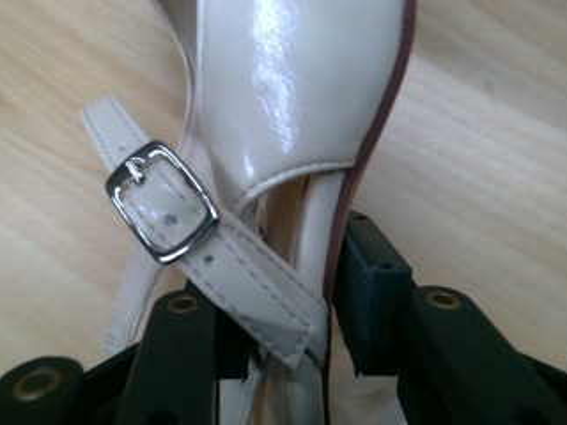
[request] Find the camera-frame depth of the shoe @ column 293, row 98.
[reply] The camera is 7.5 cm from the shoe @ column 293, row 98.
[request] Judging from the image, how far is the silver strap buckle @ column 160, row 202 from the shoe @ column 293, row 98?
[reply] Around 3.3 cm.
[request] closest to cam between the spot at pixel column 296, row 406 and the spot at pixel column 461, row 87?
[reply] The spot at pixel column 296, row 406 is the nearer one.
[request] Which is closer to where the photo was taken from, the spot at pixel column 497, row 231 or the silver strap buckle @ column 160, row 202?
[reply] The silver strap buckle @ column 160, row 202, it seems.
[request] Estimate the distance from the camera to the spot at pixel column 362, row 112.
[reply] Maybe 7.7 cm.
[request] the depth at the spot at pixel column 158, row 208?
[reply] Approximately 7.3 cm.
